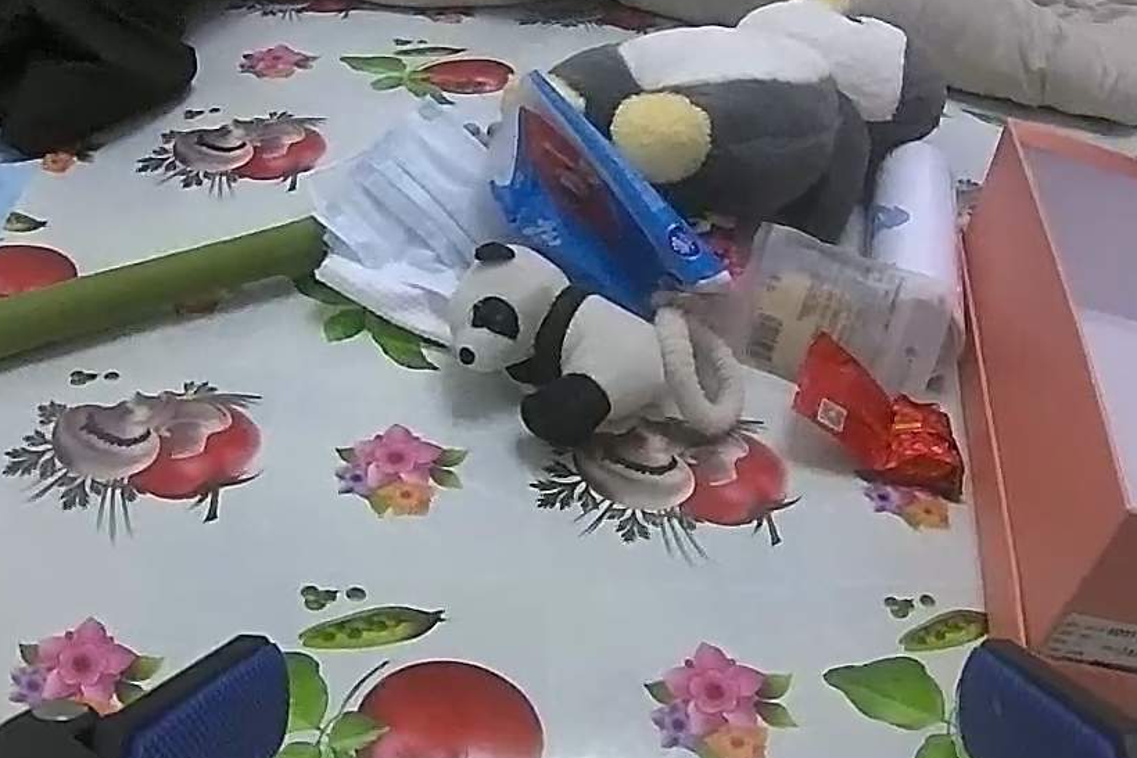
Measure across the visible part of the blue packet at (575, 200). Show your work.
Physical span ≈ 12.3 cm
Edge pixels: (501, 121), (663, 294)
Apparent span = √((663 - 501)² + (294 - 121)²) = 237 px
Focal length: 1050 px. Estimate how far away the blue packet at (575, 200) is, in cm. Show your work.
Depth = focal length × physical span / apparent span = 1050 × 12.3 / 237 = 54.5 cm
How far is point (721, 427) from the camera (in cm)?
52.1
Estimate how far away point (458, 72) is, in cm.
75.5
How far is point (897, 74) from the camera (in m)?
0.670
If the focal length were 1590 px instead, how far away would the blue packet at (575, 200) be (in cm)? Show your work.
Depth = focal length × physical span / apparent span = 1590 × 12.3 / 237 = 82.5 cm
